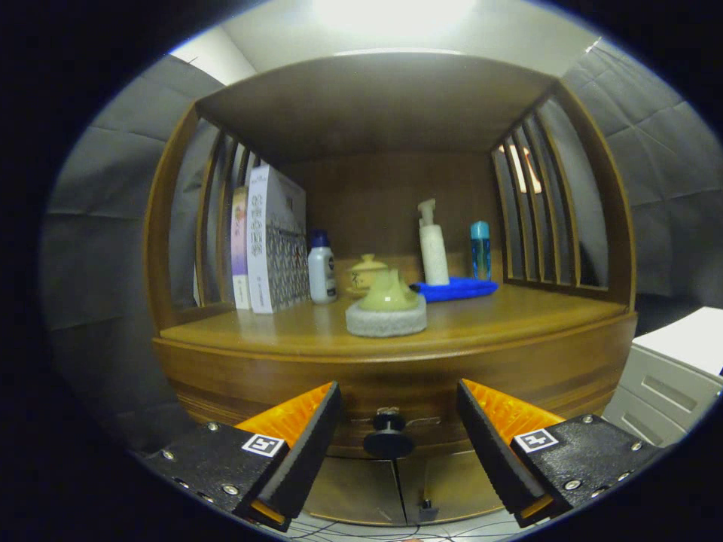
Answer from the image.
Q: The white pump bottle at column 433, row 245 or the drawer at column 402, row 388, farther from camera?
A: the white pump bottle
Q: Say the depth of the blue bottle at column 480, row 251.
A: approximately 39.8 centimetres
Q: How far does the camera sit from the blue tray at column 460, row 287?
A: approximately 33.9 centimetres
